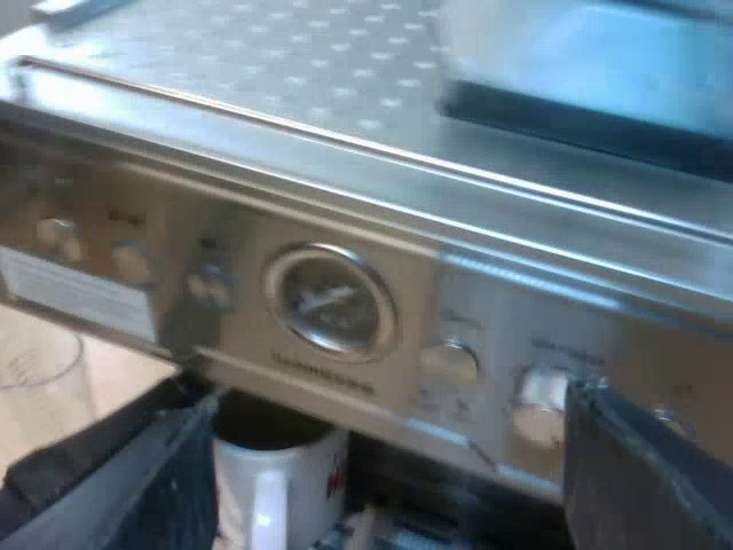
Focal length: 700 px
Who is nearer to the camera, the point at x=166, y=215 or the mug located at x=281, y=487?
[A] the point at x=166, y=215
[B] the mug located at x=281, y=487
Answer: A
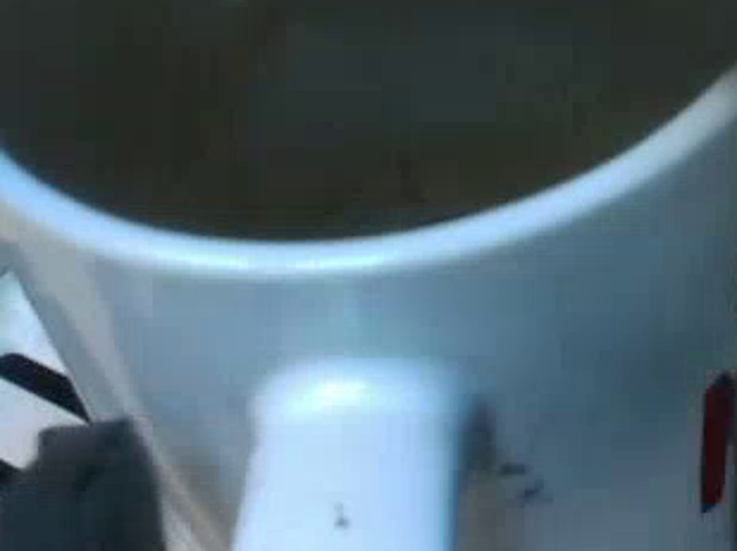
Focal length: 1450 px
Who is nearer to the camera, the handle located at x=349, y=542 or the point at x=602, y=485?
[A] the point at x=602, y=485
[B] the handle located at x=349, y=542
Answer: B
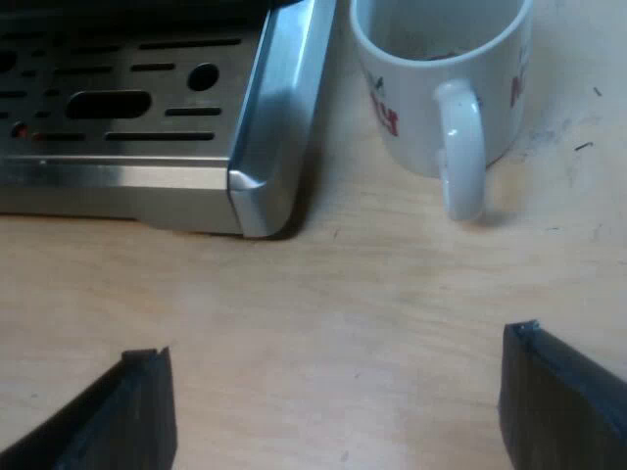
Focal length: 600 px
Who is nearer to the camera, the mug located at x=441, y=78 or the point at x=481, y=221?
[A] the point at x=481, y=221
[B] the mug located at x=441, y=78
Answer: B
